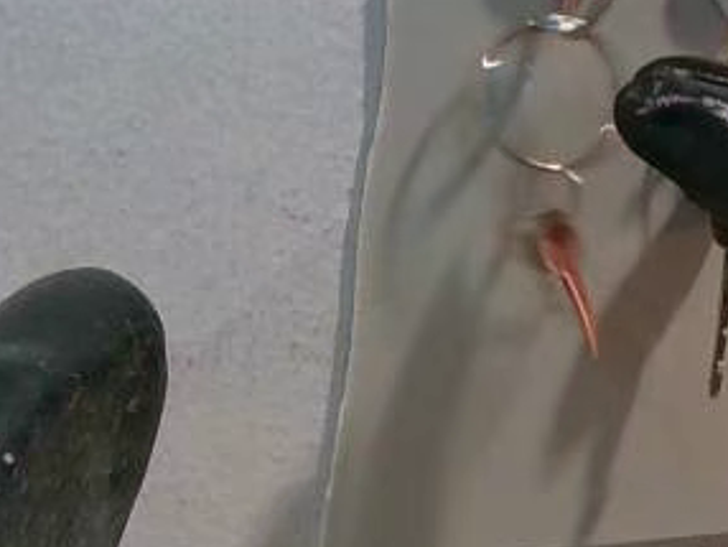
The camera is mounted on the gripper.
**Question:** Give me the depth of the copper key at [566, 281].
A) 30.1 centimetres
B) 48.6 centimetres
C) 11.6 centimetres
D) 18.7 centimetres
**Answer:** A

**Question:** What distance is pixel [204, 471] from the camera at?
A) 13.8 centimetres
B) 28.3 centimetres
**Answer:** B

**Question:** Could you figure out which of pixel [39, 405] and pixel [230, 6] is farther away?
A) pixel [39, 405]
B) pixel [230, 6]
**Answer:** B

